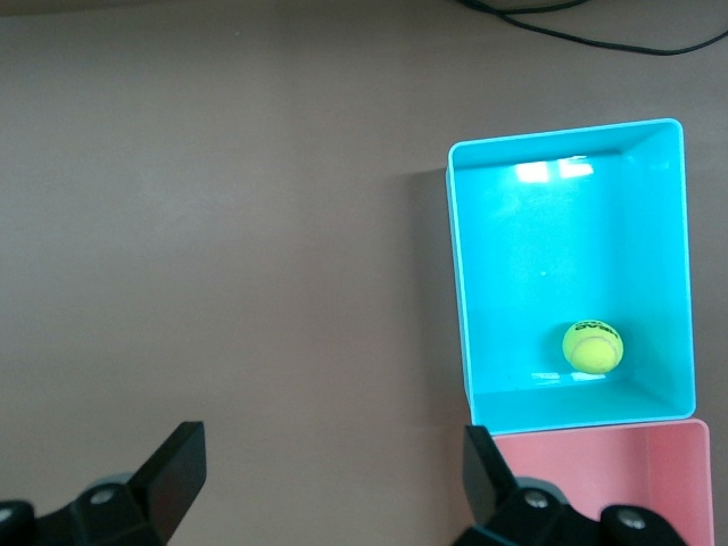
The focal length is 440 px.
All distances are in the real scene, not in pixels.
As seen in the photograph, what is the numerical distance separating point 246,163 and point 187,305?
20.5cm

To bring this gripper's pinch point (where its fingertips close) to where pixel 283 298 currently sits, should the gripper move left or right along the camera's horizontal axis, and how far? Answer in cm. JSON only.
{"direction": "left", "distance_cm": 9.9}

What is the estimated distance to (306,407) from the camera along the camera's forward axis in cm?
59.3

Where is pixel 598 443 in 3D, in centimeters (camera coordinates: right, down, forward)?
(30.5, 22.1, 57.4)

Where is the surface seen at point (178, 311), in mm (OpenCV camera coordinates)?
(-254, 49, 591)

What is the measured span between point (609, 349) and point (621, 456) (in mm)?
176

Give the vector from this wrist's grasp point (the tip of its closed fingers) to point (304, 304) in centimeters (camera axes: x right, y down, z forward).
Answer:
(-7.2, -2.1, 41.9)

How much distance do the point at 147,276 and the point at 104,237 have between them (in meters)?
0.079

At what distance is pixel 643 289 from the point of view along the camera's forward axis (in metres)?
0.533

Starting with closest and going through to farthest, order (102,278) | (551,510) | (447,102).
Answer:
1. (551,510)
2. (447,102)
3. (102,278)

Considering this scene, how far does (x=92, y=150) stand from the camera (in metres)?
0.580

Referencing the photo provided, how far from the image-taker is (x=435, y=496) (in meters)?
0.594

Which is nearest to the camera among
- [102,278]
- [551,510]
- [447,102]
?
[551,510]

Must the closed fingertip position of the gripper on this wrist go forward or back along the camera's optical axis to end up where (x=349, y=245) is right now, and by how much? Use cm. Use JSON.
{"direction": "forward", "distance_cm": 41.0}

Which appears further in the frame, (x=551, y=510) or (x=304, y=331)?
(x=304, y=331)

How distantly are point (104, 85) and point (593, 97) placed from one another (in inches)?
24.80

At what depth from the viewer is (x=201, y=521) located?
2.006 feet

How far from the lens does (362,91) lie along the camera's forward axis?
1.832 feet

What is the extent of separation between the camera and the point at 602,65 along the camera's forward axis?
54.3 cm

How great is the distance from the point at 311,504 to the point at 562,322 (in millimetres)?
418

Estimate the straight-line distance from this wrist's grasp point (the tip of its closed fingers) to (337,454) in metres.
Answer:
0.470

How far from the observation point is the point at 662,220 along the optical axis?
19.10 inches

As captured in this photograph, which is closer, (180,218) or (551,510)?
(551,510)

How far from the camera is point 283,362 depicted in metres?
0.589

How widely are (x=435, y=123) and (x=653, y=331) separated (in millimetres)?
366

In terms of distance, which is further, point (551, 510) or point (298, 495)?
point (298, 495)

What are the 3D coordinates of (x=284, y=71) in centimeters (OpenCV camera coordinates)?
(-10.5, -26.1, 56.1)
